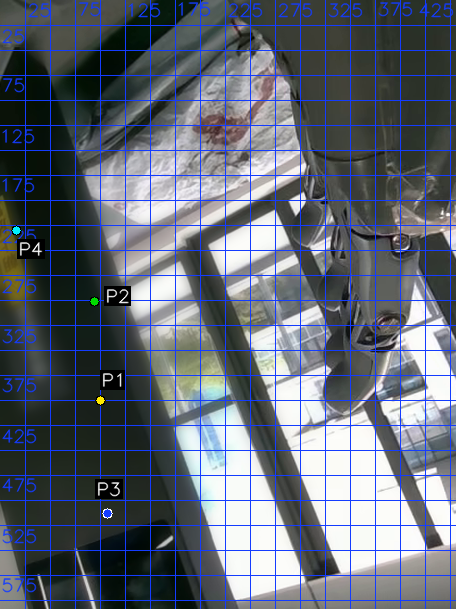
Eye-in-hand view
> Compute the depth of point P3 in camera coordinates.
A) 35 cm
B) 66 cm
A)
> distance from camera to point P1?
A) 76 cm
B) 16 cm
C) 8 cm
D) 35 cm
D)
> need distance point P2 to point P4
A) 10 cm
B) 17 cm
A)
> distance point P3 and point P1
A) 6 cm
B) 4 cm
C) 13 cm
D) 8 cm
D)
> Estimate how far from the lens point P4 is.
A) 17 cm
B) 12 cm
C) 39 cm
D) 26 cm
C)
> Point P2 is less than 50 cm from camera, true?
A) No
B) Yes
B)
